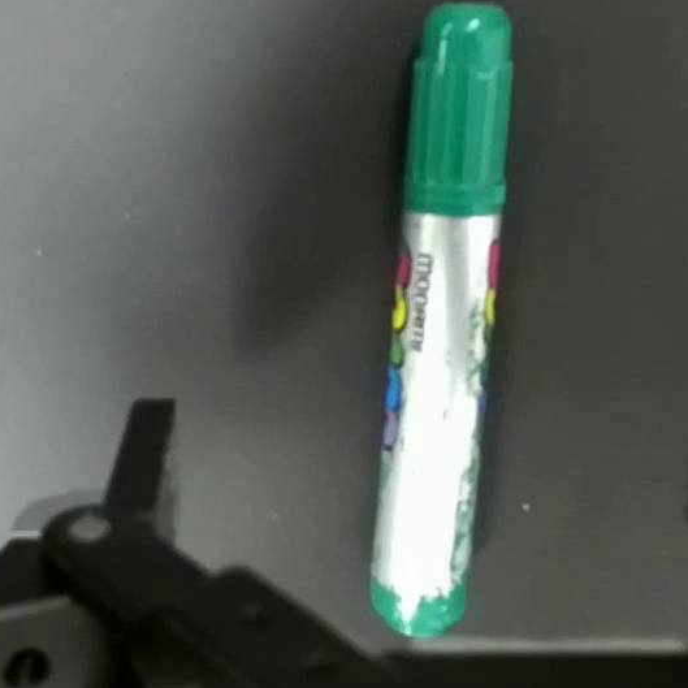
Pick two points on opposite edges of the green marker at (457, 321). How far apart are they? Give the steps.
Actual span ≈ 1.8 cm
Edges: (392, 316), (494, 325)
Span in the image = √((494 − 392)² + (325 − 316)²) = 102 px
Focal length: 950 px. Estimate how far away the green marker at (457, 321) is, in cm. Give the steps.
Depth = focal length × actual span / span in the image = 950 × 1.8 / 102 = 16.8 cm
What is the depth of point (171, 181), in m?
0.175
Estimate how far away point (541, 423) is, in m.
0.194
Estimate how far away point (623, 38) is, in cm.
16.8
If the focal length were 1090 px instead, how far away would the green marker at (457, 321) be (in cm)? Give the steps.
Depth = focal length × actual span / span in the image = 1090 × 1.8 / 102 = 19.2 cm
